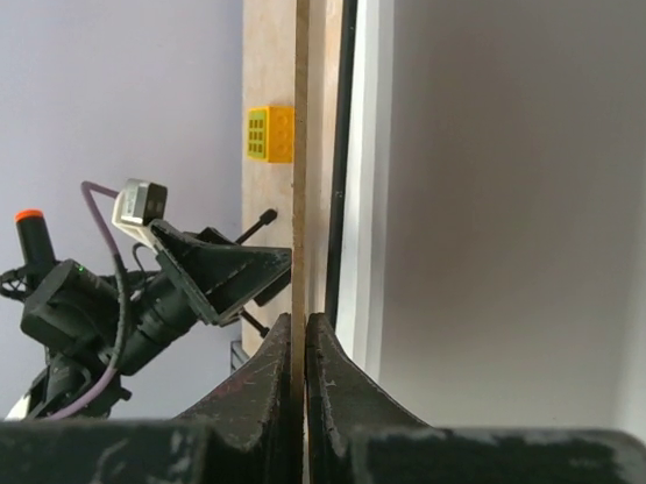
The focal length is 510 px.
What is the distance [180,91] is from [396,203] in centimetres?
55.3

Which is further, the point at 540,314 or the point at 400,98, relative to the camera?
the point at 400,98

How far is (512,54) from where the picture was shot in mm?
275

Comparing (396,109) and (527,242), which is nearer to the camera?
(527,242)

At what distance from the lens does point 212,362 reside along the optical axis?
0.895 metres

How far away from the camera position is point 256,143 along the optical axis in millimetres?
613

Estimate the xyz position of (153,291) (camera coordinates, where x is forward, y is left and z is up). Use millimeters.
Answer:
(436, 148, -43)

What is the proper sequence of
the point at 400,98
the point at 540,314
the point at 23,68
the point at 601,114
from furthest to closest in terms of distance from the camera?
the point at 23,68, the point at 400,98, the point at 540,314, the point at 601,114

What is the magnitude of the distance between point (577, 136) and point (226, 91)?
69.1cm

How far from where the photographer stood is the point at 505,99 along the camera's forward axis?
281mm

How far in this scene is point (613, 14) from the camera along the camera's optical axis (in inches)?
8.77

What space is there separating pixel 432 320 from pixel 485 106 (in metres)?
0.145

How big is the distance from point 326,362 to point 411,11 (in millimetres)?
327

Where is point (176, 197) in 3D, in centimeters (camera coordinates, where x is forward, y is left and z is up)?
(82.9, 24.2, 7.4)

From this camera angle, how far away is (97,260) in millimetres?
789

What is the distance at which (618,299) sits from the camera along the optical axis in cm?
22.3

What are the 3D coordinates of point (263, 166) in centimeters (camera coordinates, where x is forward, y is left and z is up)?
(70.2, 8.3, 10.4)

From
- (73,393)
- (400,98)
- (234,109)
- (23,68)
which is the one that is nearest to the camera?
(400,98)

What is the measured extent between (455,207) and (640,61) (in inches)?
5.22

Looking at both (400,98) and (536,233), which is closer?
(536,233)

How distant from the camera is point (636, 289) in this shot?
0.216 m

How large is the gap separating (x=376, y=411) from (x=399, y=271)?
311 mm

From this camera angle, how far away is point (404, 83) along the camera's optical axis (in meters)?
0.372
